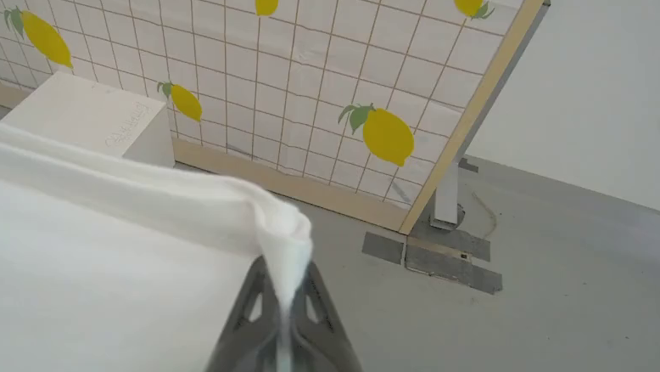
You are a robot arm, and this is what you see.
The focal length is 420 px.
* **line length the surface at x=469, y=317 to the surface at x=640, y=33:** 48.0 cm
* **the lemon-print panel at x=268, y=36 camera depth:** 59.0 cm
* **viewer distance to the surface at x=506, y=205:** 90.2 cm
